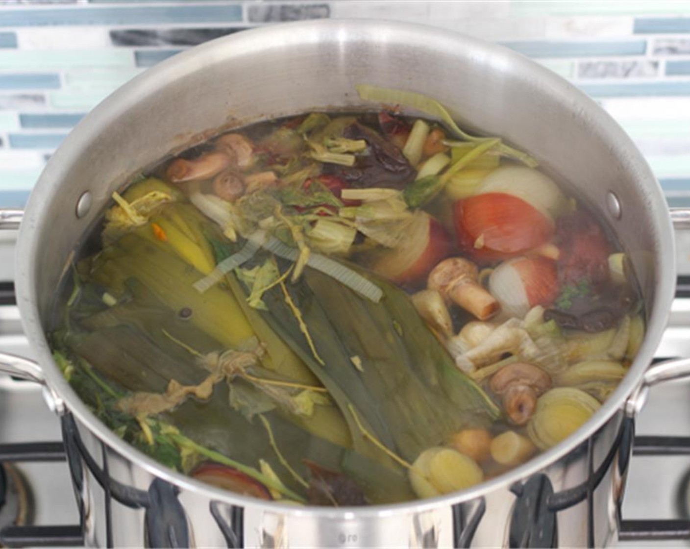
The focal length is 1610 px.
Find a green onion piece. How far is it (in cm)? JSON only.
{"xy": [434, 112], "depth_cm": 80.2}
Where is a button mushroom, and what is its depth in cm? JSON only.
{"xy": [462, 286], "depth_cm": 72.7}
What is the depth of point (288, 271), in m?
0.75
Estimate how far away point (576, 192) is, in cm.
77.5
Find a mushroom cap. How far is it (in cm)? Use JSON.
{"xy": [520, 378], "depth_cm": 69.2}
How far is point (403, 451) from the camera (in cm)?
67.4
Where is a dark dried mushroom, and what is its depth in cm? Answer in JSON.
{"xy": [373, 162], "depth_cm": 79.2}
